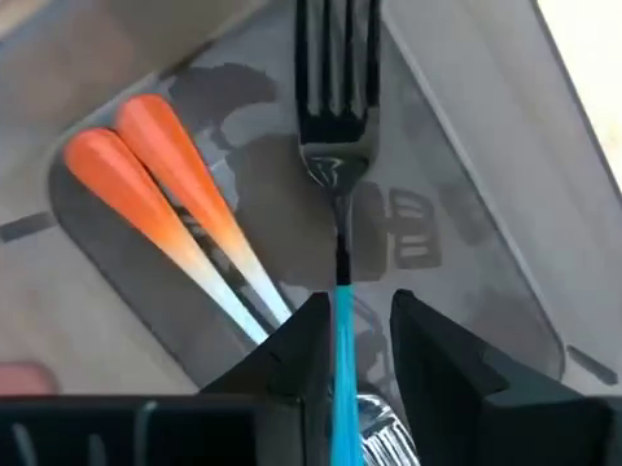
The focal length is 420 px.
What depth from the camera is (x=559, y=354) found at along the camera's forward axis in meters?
0.166

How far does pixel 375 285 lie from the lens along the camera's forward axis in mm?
153

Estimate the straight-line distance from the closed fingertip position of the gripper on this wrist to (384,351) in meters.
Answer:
0.058

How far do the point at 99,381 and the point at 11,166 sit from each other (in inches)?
3.09

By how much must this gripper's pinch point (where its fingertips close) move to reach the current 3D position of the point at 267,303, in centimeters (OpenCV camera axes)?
(-2.9, 0.6, 3.9)

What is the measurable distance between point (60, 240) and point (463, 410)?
0.133 m

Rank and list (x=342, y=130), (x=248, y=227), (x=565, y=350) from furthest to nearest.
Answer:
(x=565, y=350) → (x=248, y=227) → (x=342, y=130)

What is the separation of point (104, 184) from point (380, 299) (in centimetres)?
9.9

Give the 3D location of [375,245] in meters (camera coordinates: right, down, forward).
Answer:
(0.023, 0.004, 0.150)

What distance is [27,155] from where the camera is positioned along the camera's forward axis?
5.31 inches

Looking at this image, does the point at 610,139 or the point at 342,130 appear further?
the point at 610,139

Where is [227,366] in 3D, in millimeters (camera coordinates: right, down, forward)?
(-30, 49, 154)

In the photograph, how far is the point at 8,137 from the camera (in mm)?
133

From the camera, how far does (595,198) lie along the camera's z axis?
6.03 inches

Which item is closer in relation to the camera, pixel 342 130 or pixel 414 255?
pixel 342 130

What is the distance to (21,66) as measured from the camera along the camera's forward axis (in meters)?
0.129

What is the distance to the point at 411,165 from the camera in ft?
0.475

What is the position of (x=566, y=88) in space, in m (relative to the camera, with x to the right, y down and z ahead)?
(0.090, -0.051, 0.144)

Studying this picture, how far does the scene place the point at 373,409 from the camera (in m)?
0.162

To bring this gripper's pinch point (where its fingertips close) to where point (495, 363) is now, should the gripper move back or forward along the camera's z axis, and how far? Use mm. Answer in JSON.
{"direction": "back", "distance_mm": 41}

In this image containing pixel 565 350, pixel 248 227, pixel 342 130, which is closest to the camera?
pixel 342 130

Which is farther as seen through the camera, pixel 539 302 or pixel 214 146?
pixel 539 302

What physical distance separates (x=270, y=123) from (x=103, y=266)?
0.074m

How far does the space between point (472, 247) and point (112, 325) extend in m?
0.131

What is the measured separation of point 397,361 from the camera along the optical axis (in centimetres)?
10.0

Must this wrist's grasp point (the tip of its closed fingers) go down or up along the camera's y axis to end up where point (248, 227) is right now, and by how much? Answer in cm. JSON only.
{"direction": "up", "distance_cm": 2.1}
